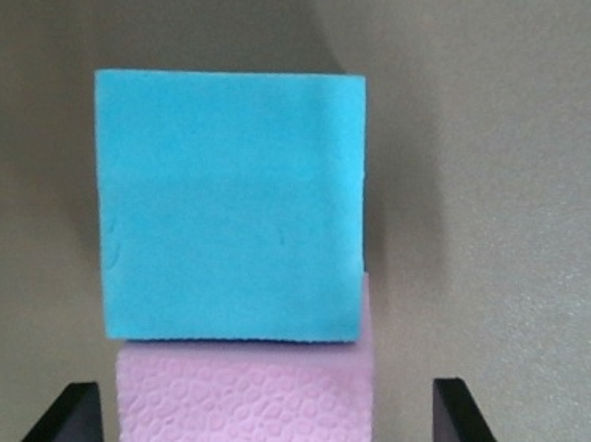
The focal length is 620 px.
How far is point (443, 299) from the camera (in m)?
0.196
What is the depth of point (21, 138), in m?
0.204
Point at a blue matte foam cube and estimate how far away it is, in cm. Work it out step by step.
Position in the image: (232, 173)
Opposite edges: (228, 338), (230, 73)
Apparent span = sqrt((230 - 228)**2 + (338 - 73)**2) = 265 px
Real span ~ 5.9 cm
Distance = focal length * real span / apparent span = 620 * 5.9 / 265 = 13.8 cm
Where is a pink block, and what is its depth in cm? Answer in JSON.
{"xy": [246, 436], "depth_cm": 13.9}
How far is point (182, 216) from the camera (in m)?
0.135
